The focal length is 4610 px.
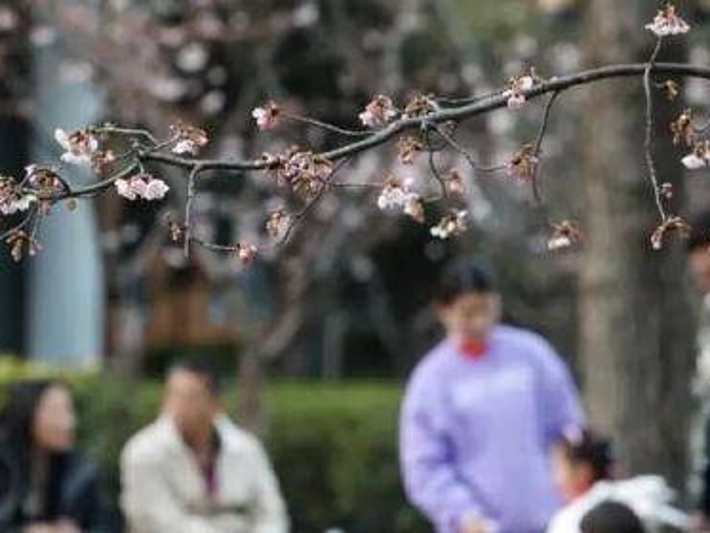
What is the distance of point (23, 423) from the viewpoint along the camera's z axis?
16.1 meters

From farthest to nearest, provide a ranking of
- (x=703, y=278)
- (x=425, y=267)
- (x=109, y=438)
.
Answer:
(x=425, y=267) → (x=109, y=438) → (x=703, y=278)

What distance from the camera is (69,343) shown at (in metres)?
36.0

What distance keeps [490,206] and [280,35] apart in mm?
1963

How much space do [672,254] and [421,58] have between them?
16.2m

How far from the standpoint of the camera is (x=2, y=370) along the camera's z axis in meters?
25.3

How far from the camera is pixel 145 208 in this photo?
37.9 m

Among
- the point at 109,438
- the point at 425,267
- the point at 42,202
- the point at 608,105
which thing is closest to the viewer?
the point at 42,202

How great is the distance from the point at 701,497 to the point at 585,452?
0.99m

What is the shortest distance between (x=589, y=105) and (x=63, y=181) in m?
9.93

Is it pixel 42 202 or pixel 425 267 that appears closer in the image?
pixel 42 202

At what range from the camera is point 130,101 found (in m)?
25.4

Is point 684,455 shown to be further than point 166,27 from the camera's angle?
No

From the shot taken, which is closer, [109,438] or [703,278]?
[703,278]

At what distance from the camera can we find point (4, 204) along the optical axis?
686 centimetres

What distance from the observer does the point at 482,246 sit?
2988 centimetres

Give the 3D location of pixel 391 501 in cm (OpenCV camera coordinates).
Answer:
(22, 144, 2831)

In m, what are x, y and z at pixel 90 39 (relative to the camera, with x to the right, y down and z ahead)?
(-1.50, -1.29, 26.18)

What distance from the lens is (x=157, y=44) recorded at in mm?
27365

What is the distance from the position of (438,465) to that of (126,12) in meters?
12.2

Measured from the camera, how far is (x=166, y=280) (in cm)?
4521

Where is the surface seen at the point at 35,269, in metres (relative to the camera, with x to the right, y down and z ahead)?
(-2.51, 0.02, 36.22)

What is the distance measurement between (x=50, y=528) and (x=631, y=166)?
95.4 inches
